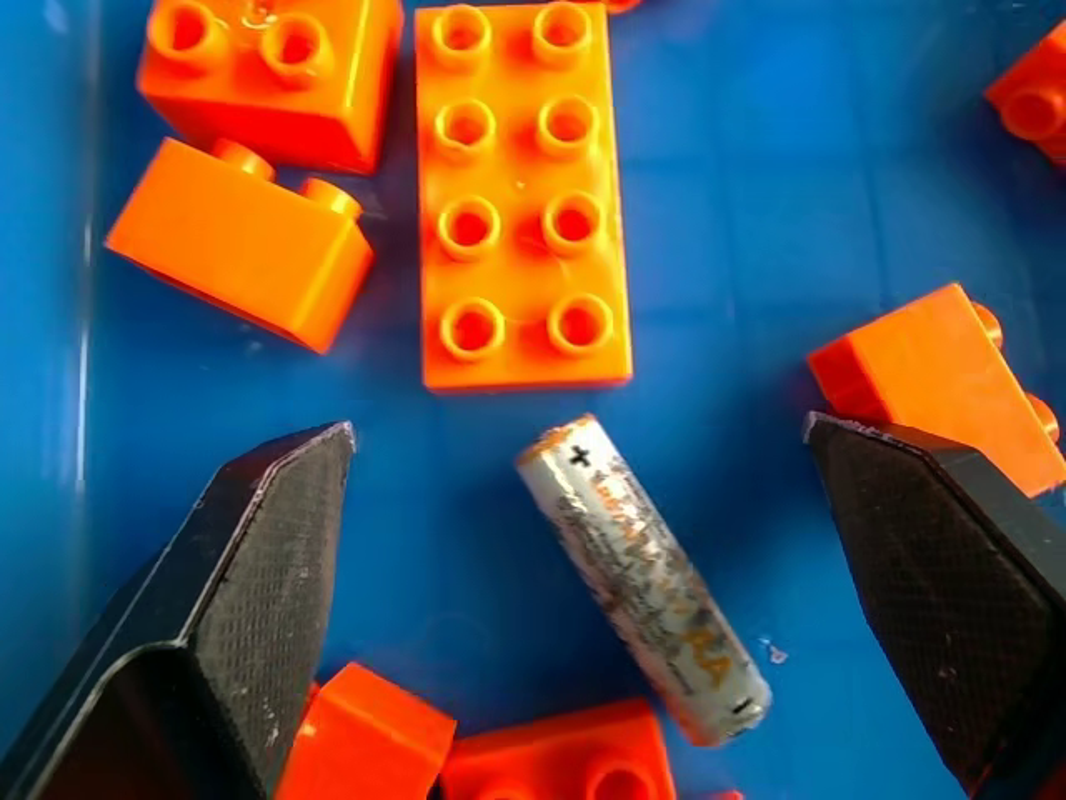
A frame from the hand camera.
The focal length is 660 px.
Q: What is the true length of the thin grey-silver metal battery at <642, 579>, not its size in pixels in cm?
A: 4.8 centimeters
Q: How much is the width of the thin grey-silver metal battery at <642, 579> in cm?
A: 1.4 centimeters
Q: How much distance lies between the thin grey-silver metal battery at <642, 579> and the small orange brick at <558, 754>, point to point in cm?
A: 2.8 centimeters
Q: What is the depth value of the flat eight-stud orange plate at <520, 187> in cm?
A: 9.3 centimeters
